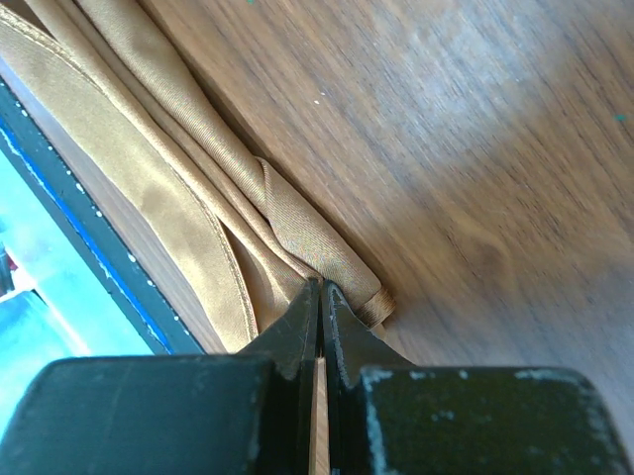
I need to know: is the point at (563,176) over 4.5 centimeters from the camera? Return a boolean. True
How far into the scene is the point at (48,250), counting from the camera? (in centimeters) 46.5 centimeters.
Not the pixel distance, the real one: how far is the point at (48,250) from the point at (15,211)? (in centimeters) 6.8 centimeters.
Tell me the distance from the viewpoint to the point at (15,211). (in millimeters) 473 millimeters.
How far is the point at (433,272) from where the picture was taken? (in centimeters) 12.3 centimeters.
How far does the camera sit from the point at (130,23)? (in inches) 5.6 inches.
